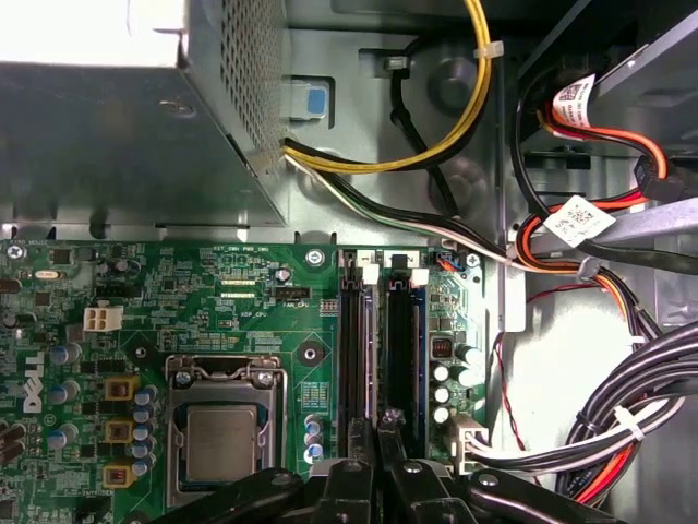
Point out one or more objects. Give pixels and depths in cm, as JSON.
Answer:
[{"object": "grey power supply", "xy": [121, 142], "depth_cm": 8.6}, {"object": "processor socket", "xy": [224, 438], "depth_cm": 18.6}, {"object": "green motherboard", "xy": [273, 317], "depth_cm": 19.6}]

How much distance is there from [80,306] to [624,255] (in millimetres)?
216

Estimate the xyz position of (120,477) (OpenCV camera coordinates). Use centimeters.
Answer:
(-9.7, 9.0, 18.4)

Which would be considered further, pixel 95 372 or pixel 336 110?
pixel 336 110

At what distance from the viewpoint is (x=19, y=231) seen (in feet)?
0.644

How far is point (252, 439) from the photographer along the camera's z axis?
187mm

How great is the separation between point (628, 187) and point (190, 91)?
0.721 ft

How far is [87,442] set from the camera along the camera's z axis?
188mm

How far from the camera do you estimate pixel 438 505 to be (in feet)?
0.266

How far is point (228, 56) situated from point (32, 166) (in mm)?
61

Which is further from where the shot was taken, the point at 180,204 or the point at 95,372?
the point at 95,372

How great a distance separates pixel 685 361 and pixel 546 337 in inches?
3.03

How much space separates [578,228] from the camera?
0.432 ft

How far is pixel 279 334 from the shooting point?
195mm

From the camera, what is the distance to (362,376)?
181 mm

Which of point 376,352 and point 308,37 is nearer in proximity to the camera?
point 376,352

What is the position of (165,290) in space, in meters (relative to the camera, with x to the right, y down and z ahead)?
(-0.082, 0.010, 0.194)

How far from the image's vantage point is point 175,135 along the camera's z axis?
82 millimetres
